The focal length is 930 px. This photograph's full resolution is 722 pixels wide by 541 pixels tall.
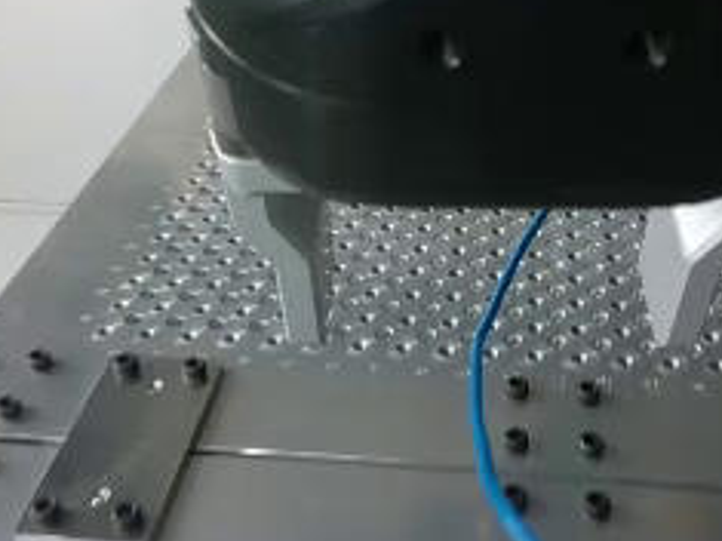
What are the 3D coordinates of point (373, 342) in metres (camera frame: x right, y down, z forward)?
(0.006, 0.033, 0.428)

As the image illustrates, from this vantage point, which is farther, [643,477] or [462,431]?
[462,431]

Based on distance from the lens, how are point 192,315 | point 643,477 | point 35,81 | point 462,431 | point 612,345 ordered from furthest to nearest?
point 35,81
point 192,315
point 612,345
point 462,431
point 643,477

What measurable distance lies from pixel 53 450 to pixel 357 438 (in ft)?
0.401

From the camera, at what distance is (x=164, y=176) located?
563 millimetres

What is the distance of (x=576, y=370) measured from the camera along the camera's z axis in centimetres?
40.6

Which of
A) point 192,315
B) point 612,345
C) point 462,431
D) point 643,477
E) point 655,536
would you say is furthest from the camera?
point 192,315

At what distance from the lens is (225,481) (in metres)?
0.366

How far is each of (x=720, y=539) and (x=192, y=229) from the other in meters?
0.313

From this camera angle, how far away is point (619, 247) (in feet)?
1.576

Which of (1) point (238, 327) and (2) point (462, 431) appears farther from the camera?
(1) point (238, 327)

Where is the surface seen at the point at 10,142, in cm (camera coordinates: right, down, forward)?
(-63.3, -23.1, 174.8)

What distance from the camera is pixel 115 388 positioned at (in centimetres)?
40.6

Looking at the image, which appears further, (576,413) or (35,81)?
(35,81)

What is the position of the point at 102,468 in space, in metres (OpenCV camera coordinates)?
(-0.099, 0.077, 0.368)

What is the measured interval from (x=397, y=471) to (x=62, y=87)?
4.782 feet

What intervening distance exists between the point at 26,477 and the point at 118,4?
1310mm

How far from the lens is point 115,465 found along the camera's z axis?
0.369 meters

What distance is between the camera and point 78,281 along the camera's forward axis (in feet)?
1.572

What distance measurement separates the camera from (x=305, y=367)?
417 millimetres

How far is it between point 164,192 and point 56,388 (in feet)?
0.542

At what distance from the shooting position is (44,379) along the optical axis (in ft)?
1.379

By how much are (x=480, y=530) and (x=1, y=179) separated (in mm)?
1651
